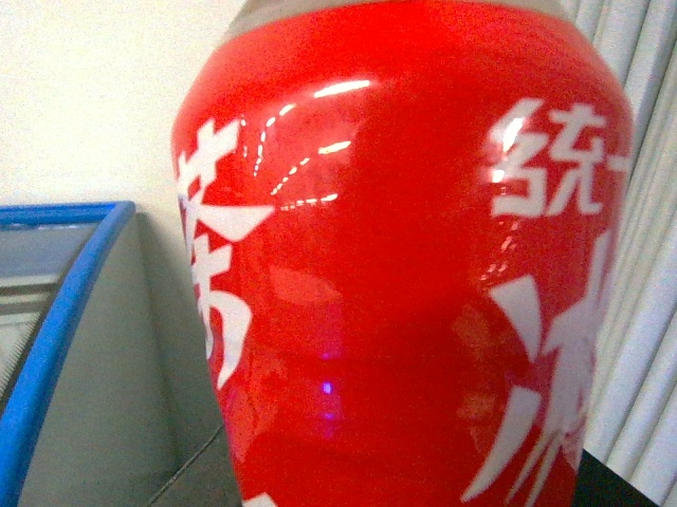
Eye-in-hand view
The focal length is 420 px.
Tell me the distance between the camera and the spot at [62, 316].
Estimated at 0.482m.
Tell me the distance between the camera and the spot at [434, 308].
Estimated at 0.074m.
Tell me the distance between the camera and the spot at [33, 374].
Estimated at 0.413m.
